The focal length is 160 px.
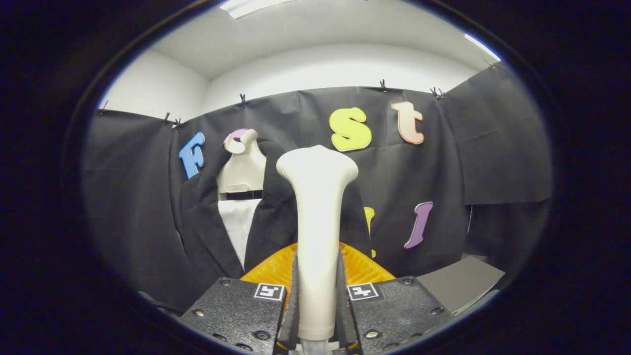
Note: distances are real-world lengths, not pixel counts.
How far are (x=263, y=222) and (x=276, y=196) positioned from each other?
0.137 ft

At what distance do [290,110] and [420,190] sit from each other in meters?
0.68

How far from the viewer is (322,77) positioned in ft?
2.29

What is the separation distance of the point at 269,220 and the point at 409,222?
0.62 meters

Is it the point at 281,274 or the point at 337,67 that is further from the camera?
the point at 337,67

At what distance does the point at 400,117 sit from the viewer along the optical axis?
577 mm

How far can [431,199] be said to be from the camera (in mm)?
580

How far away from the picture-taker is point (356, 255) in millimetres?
103

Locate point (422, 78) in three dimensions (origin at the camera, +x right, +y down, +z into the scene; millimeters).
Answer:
(673, -760, 645)

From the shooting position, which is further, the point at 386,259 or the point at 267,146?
the point at 386,259

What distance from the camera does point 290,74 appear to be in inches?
28.17

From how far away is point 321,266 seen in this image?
0.09m

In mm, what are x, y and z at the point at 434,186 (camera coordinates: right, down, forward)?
(513, 36, 575)

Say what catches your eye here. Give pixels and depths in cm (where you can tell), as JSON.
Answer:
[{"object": "grey tabletop", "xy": [458, 281]}, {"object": "white shirt", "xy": [237, 225], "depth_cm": 19.9}, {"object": "dark jacket", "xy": [275, 217], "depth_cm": 18.7}, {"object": "white garment steamer", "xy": [317, 217], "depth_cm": 11.3}, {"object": "white mannequin bust", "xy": [243, 170], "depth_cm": 22.7}]

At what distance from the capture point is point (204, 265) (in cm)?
17.0

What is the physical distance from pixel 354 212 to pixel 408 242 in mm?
594

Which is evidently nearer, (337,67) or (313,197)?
(313,197)

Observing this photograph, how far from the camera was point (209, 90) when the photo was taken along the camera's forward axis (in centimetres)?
74.7
